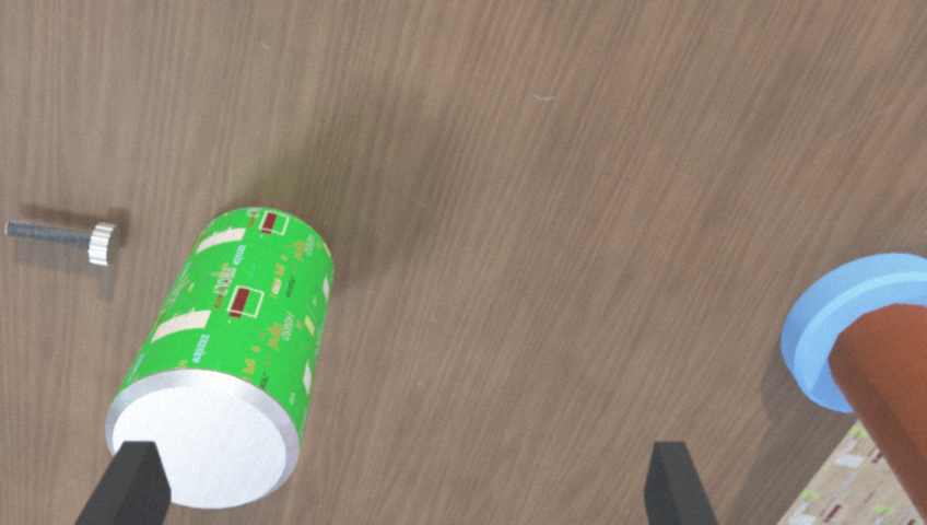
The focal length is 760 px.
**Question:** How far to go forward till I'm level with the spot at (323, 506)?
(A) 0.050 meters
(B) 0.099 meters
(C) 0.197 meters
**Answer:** (C) 0.197 meters

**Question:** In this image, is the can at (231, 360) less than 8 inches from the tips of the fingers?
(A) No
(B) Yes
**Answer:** (B) Yes

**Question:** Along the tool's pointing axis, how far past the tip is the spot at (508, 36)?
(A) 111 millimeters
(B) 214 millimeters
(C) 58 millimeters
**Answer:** (B) 214 millimeters

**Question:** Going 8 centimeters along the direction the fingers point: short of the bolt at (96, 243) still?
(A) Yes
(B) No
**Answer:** (A) Yes

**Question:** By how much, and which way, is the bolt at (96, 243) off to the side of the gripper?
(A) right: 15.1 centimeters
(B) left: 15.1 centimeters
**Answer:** (B) left: 15.1 centimeters

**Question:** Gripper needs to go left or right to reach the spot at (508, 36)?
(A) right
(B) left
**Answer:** (A) right

